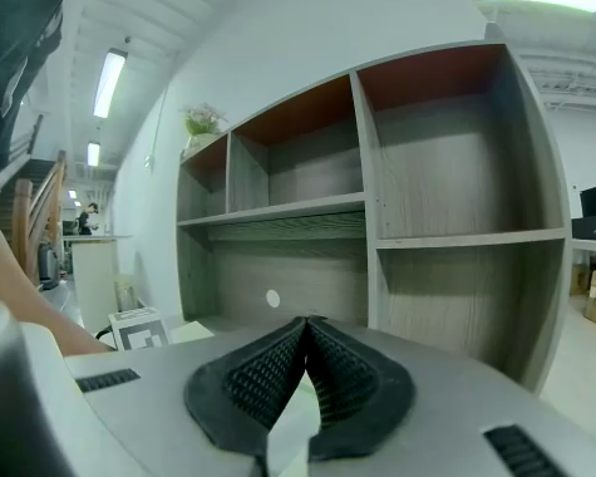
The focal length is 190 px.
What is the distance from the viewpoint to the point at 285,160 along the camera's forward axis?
48.2 cm

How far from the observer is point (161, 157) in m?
1.160

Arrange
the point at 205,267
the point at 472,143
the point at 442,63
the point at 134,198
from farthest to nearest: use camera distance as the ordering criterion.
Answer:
1. the point at 134,198
2. the point at 205,267
3. the point at 472,143
4. the point at 442,63

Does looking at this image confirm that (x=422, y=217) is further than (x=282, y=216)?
No

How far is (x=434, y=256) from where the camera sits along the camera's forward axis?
29.4 cm

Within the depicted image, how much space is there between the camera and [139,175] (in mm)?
1566

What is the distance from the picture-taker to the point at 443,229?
28.7 cm

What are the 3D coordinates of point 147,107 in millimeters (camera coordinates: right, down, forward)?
(-1932, -1592, 1716)

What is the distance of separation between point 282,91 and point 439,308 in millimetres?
695

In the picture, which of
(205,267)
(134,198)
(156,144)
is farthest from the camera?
(134,198)

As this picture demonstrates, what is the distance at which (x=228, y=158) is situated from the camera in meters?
0.410

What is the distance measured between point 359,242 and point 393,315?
16.1 cm

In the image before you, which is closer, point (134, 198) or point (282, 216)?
point (282, 216)

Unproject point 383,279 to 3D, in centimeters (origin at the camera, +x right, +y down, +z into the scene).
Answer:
(13.0, 6.4, 27.4)

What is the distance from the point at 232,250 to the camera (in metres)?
0.613

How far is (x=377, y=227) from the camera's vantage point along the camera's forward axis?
24.2 cm

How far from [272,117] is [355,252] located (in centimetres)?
34.4

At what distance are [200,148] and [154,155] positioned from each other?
1232 mm

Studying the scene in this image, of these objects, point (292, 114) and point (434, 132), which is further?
point (292, 114)

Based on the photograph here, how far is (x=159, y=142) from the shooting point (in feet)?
3.989

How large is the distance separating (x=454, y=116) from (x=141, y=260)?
2.165 meters

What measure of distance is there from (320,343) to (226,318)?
0.669 meters

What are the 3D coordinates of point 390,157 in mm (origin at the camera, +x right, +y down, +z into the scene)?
(184, -159, 329)
